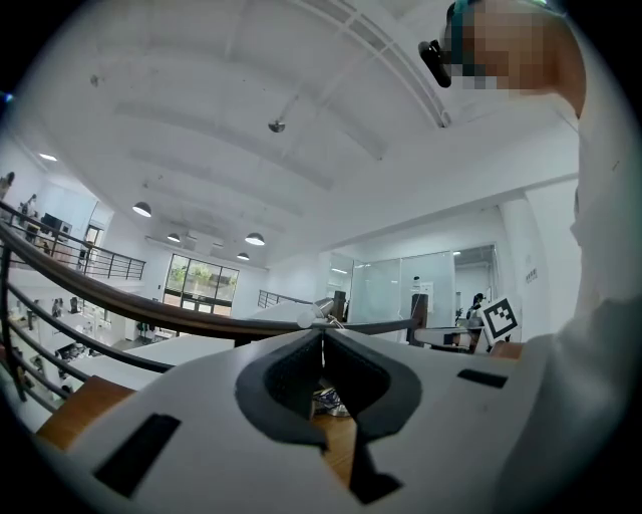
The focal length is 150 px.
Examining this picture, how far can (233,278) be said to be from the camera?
6240 mm

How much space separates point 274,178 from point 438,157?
10.825ft

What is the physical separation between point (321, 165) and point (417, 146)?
1.85m

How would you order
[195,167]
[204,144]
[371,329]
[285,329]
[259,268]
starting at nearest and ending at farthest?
[285,329] < [371,329] < [204,144] < [195,167] < [259,268]

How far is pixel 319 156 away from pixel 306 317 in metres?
3.09

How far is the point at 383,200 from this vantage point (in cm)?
207.6

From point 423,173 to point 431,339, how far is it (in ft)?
7.13

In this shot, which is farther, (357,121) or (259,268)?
(259,268)

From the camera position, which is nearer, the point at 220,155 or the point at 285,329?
the point at 285,329

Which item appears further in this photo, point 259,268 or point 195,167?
point 259,268

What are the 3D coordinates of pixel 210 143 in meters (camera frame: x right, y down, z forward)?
(-2.325, -2.362, 2.283)

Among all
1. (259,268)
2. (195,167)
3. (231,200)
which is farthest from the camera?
(259,268)

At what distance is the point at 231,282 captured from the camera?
243.07 inches

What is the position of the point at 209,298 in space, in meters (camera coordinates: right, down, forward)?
(-4.976, 1.874, 5.664)

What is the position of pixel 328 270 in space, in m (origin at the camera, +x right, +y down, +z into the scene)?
(0.167, 0.360, 3.796)

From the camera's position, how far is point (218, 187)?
3502 mm

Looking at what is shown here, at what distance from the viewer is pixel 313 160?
277.2 centimetres

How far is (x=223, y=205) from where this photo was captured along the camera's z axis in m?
4.25

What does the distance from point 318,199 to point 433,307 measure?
3839 mm

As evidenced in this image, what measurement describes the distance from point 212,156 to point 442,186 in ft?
14.22

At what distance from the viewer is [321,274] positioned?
3.68 m

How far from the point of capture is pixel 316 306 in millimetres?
452

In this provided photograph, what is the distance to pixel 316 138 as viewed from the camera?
227.3 centimetres
